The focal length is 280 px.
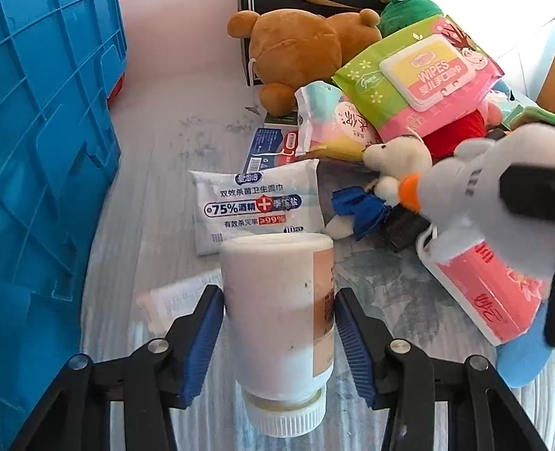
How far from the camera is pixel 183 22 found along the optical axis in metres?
0.409

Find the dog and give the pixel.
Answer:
[495, 174]

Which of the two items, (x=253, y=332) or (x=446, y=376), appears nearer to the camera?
(x=446, y=376)

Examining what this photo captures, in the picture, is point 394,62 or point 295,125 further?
point 295,125

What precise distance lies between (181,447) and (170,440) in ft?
0.570

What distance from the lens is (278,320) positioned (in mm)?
101

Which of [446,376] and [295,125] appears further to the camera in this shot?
[295,125]

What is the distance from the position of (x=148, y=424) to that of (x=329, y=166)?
11.37 inches

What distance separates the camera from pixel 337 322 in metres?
0.112

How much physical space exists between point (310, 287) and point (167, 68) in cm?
56.9

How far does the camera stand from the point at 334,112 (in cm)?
25.3

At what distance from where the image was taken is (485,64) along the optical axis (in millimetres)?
208

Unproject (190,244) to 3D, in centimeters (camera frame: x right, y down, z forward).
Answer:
(-8.3, 1.8, 25.9)

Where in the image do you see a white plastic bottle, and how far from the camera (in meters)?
(273,273), 0.099 meters

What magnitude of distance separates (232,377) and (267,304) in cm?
13.1

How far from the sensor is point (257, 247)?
99 mm

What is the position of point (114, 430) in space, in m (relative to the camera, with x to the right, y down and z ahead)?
(-0.134, 0.170, 0.153)

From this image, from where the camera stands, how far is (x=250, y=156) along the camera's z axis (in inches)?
12.27

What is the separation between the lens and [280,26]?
0.881 ft

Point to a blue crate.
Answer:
(5, 142)
